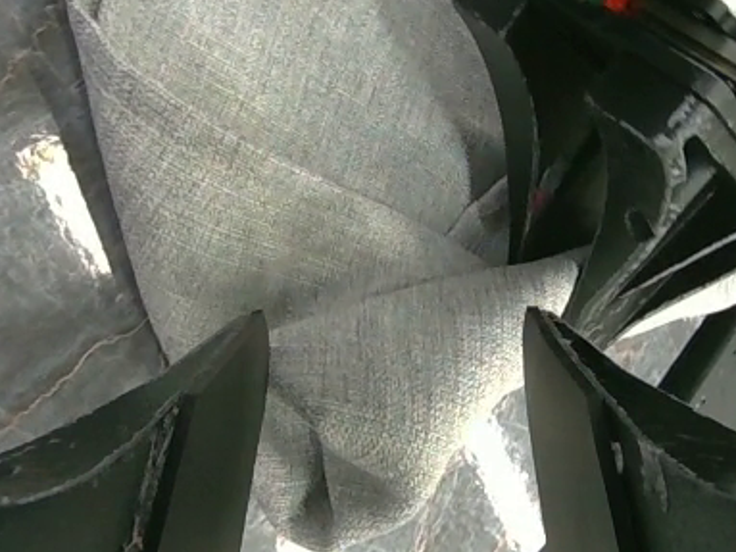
To line the gripper up with the cloth at (296, 114), it needs to move 0.026 m left.
The camera depth at the cloth at (296, 114) is 0.197 m.
